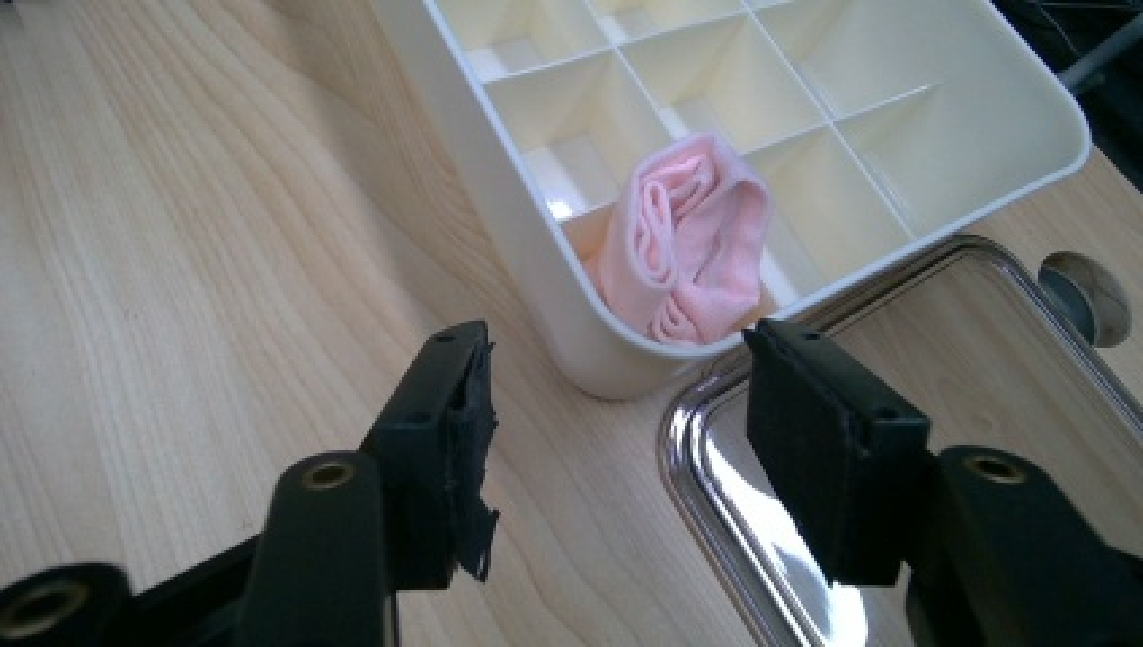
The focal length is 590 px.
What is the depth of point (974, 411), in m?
0.243
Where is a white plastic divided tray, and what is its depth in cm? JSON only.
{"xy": [899, 117], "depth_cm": 24.9}
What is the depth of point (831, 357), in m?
0.086
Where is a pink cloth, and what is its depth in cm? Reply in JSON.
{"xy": [672, 268], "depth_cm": 16.9}
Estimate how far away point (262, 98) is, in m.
0.234
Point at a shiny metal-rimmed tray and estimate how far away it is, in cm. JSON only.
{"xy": [950, 324], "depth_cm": 25.6}
